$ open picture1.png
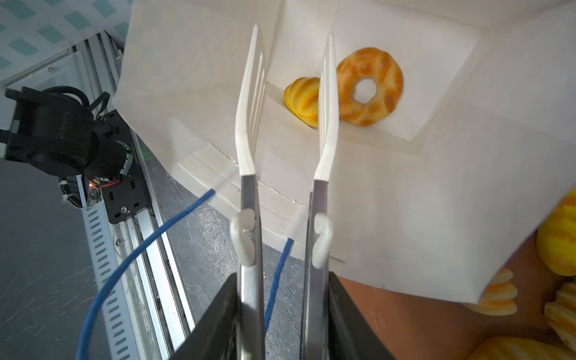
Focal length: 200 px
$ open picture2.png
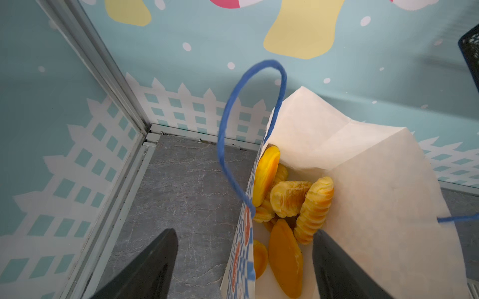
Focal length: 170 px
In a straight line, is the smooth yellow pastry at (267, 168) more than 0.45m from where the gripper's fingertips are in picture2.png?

Nope

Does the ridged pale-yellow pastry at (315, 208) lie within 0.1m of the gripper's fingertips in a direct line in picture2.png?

Nope

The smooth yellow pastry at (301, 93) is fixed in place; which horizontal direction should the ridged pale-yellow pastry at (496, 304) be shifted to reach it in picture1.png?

Left

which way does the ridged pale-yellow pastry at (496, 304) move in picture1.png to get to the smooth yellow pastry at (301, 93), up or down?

Up

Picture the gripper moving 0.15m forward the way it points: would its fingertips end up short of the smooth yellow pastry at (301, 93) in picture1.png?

Yep

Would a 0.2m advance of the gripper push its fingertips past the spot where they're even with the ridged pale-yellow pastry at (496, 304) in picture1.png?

Yep

